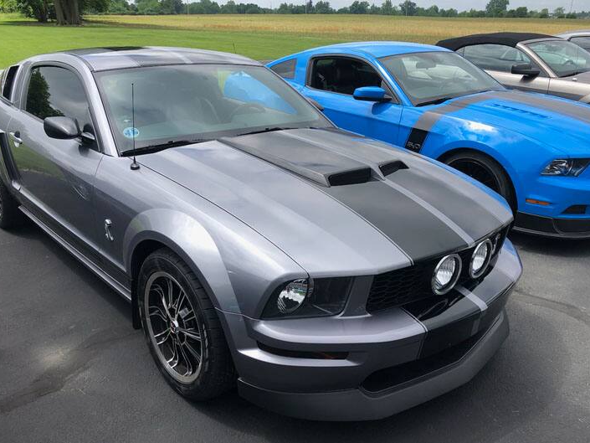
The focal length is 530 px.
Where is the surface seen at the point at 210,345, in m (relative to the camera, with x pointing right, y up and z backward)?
(-0.35, -0.51, -2.18)

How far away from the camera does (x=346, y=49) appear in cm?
537

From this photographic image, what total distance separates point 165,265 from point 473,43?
21.4 ft

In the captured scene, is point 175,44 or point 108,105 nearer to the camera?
point 108,105

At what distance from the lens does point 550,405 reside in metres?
2.48

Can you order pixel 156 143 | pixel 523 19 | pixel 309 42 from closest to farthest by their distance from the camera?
pixel 156 143 < pixel 309 42 < pixel 523 19

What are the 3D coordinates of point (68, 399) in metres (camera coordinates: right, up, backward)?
(-1.08, -0.84, -2.51)

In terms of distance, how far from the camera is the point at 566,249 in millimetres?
4215

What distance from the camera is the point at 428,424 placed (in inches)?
92.4

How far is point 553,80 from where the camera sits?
6697 mm

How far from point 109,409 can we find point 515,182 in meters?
3.27

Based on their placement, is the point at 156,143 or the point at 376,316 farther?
the point at 156,143

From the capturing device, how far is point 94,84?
3059mm

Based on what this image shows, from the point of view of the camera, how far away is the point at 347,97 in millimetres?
5216

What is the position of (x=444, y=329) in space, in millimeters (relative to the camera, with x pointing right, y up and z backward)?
(597, -430, -2104)

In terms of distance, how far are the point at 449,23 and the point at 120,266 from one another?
63.3 m

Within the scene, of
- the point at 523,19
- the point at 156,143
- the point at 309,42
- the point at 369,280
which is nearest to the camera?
the point at 369,280

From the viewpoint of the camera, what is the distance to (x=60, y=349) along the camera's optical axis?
2892 millimetres

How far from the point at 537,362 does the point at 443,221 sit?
109 centimetres

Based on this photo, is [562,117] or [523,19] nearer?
[562,117]

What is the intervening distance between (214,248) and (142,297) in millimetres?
701

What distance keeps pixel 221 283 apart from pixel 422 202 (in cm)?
102

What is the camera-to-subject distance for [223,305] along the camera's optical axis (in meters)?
2.07
